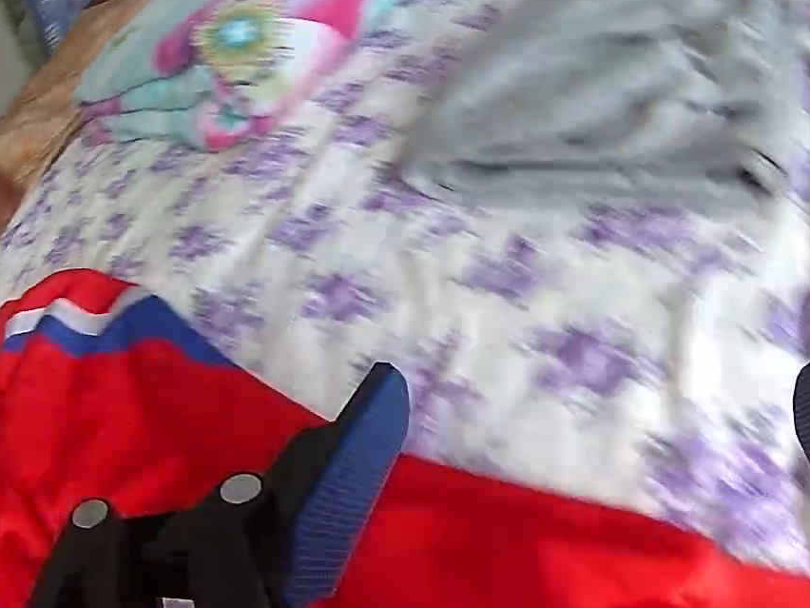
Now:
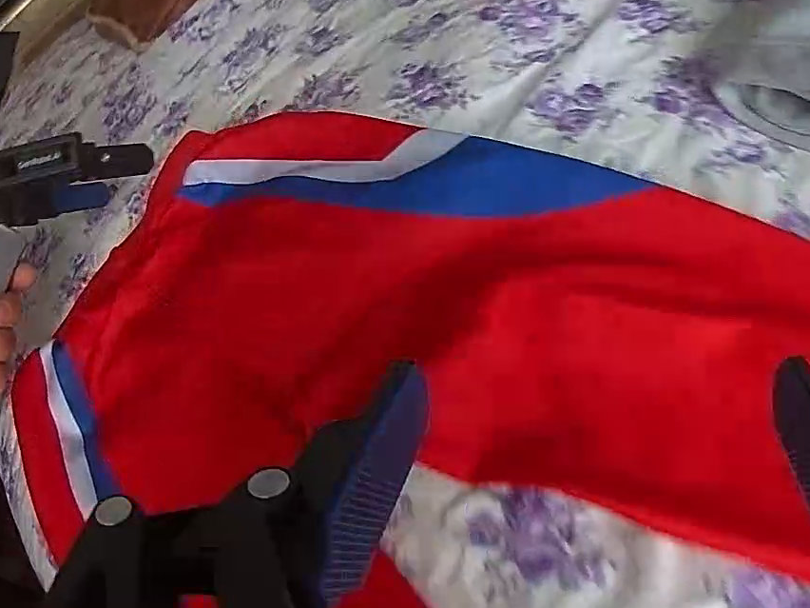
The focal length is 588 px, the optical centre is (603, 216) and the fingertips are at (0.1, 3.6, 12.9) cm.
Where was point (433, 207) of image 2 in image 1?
[210, 348]
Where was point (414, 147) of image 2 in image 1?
[188, 299]
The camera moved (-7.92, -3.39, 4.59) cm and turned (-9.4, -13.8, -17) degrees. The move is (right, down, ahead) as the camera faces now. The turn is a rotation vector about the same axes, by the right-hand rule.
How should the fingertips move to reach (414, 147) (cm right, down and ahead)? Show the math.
Match in image 1: (188, 299)
Lens distortion: too large to triangulate
Depth: about 32.0 cm
Right of the camera: about -10.7 cm
Down from the camera: about -3.9 cm
From the fingertips = (right, down, depth) - fingertips = (-10.7, -3.9, 32.0) - (0.1, 3.6, 12.9) = (-10.8, -7.5, 19.1) cm
If I closed now, would that point be between the fingertips? no
